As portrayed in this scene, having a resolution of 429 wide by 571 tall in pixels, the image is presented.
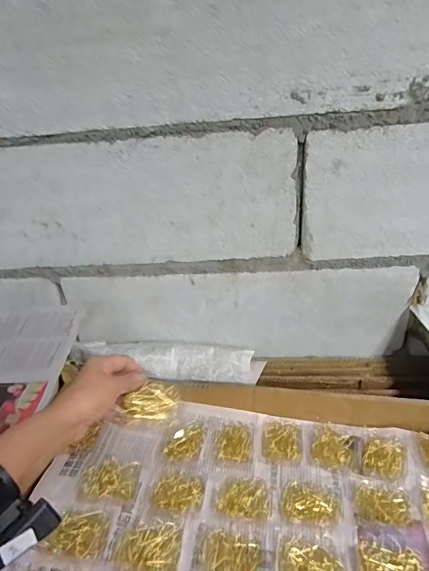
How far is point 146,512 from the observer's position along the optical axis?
1.582ft

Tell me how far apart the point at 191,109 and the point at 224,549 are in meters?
0.526

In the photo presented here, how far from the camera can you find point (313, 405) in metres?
0.601

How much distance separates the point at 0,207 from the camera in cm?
62.3

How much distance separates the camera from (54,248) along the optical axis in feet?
2.148

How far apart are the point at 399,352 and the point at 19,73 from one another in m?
0.745

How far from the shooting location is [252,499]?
19.23 inches

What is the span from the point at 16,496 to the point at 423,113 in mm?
628

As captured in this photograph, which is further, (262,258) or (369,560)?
(262,258)

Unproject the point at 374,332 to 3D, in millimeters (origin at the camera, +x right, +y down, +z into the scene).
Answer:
(283, 84, 714)

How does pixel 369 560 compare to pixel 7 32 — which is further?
pixel 7 32

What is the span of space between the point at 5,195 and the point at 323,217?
0.482 meters

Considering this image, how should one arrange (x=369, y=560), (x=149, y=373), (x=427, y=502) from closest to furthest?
(x=369, y=560) < (x=427, y=502) < (x=149, y=373)

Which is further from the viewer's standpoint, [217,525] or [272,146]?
[272,146]

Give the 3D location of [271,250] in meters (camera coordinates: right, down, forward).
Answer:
(0.091, -0.055, 0.640)

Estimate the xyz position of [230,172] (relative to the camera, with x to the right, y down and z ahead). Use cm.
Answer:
(2.3, -16.1, 57.6)

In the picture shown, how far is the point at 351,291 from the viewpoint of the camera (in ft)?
2.203

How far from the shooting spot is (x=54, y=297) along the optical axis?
69.8cm

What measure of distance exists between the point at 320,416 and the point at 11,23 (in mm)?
654

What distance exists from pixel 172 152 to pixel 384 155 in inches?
11.45

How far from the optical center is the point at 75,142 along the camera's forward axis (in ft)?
1.840

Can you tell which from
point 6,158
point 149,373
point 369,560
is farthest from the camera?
point 149,373

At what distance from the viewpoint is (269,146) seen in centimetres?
55.4
